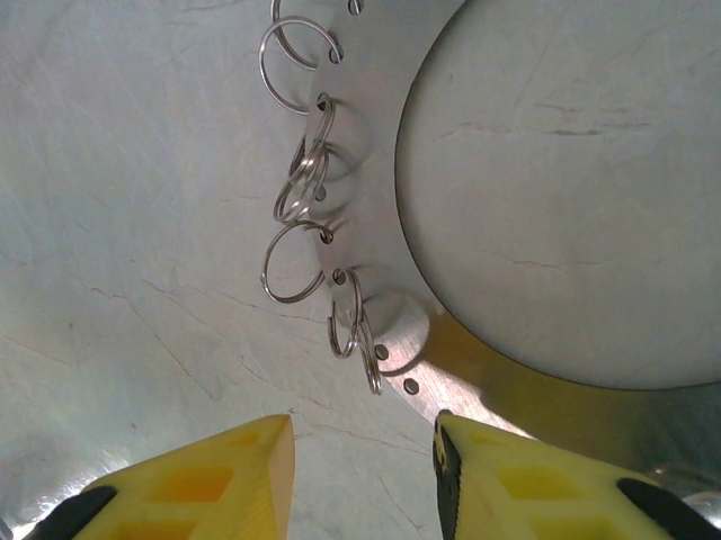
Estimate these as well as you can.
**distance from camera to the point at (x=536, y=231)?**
The depth of the point at (x=536, y=231) is 94 millimetres.

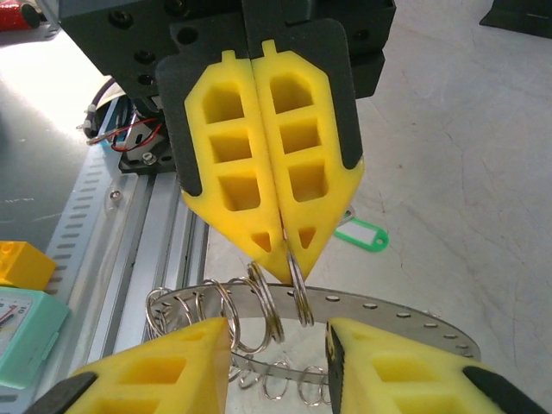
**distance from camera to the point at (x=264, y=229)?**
The depth of the point at (x=264, y=229) is 93 millimetres.

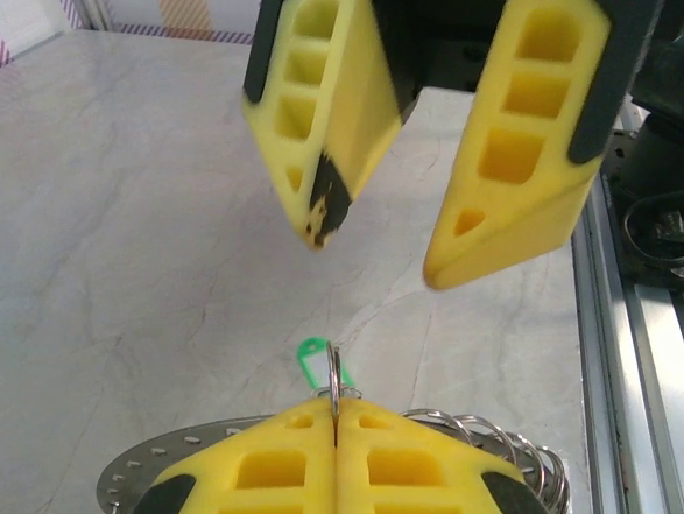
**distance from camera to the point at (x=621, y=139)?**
The depth of the point at (x=621, y=139) is 430 millimetres.

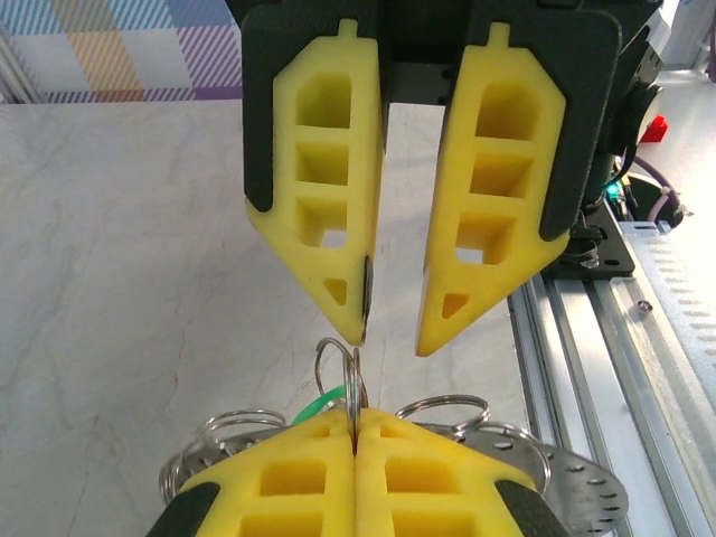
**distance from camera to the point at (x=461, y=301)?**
The depth of the point at (x=461, y=301) is 91 millimetres.

